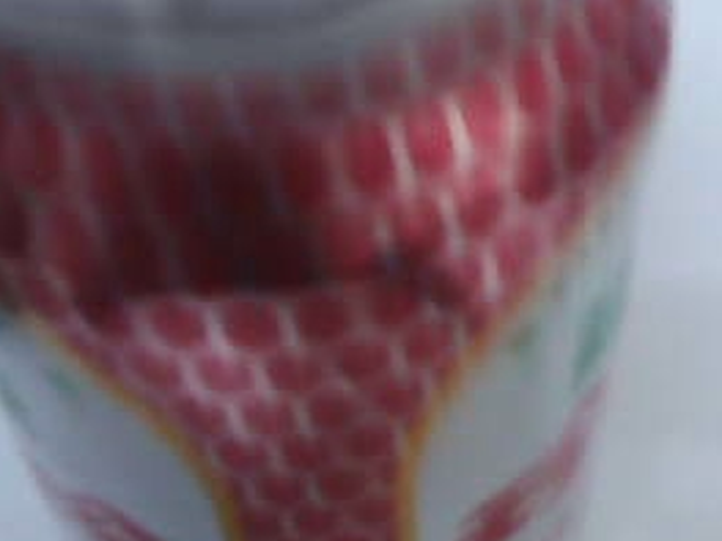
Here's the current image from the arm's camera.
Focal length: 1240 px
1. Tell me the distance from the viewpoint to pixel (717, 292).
20.5 cm
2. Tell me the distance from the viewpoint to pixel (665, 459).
18.5 cm
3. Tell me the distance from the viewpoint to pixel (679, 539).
17.7 cm
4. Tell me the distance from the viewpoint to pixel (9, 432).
19.1 cm
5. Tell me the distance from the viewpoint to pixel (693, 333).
20.0 cm
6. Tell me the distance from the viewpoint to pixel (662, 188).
22.0 cm
